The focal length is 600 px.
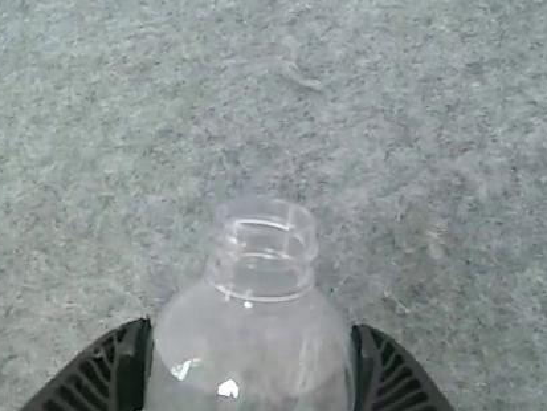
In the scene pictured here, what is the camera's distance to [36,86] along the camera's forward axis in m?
0.330

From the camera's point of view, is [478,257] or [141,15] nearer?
[478,257]

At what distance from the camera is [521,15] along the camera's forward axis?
0.936 ft

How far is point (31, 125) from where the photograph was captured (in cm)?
31.5

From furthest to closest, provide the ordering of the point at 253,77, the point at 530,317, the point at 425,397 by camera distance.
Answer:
the point at 253,77, the point at 530,317, the point at 425,397

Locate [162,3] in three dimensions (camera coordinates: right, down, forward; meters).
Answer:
(-0.063, -0.114, 0.344)

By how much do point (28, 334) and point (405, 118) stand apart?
189mm

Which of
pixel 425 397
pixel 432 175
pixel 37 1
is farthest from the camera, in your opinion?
pixel 37 1

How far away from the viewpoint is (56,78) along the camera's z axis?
330mm

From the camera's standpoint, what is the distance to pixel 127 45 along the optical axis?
331mm

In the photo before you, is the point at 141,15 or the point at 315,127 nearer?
the point at 315,127

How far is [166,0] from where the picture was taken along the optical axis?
34.5cm

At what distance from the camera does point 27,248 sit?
0.273 meters

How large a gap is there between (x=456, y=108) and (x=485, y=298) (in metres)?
0.089

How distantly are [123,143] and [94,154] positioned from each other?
0.016m

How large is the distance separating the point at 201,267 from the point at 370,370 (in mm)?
139

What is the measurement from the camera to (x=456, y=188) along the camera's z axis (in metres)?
0.245

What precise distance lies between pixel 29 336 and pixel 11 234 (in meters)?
0.056

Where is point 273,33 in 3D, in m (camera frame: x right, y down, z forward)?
(0.000, -0.088, 0.313)

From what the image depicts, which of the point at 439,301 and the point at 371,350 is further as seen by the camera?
the point at 439,301

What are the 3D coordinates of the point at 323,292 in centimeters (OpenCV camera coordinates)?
(2.0, 3.4, 23.2)

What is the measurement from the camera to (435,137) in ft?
0.855

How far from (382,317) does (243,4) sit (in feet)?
0.629
